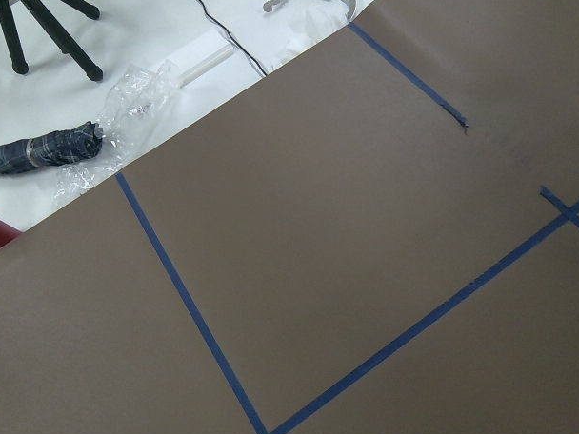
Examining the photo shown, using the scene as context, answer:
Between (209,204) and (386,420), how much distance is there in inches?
12.77

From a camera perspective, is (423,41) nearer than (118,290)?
No

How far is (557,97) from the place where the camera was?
54.7 cm

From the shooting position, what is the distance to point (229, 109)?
633 millimetres

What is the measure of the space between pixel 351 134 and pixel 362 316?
23.8 cm

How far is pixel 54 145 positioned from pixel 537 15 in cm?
76.1

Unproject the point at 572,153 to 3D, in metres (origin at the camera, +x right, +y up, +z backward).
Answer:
(0.330, 0.074, -0.513)

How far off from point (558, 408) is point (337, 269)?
9.82 inches

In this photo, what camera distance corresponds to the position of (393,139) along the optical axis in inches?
22.23

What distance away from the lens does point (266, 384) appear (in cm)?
46.5

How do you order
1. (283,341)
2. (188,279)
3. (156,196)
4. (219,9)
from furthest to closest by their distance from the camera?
1. (219,9)
2. (156,196)
3. (188,279)
4. (283,341)

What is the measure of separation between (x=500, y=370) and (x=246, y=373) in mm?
258

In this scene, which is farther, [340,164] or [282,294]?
[340,164]

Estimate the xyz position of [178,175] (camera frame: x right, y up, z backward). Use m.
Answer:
(-0.150, 0.056, -0.600)

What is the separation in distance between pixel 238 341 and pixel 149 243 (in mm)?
177

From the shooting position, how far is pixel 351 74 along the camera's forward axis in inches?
24.44

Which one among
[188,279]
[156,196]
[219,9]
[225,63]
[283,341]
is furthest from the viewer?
[219,9]

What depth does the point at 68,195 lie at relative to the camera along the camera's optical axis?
0.74 metres

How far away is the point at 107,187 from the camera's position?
24.11 inches

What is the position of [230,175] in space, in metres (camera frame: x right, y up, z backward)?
(-0.077, 0.055, -0.586)

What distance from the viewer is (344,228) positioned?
0.52 metres

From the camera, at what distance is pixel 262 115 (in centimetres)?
61.8

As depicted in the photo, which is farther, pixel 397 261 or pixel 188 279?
pixel 188 279
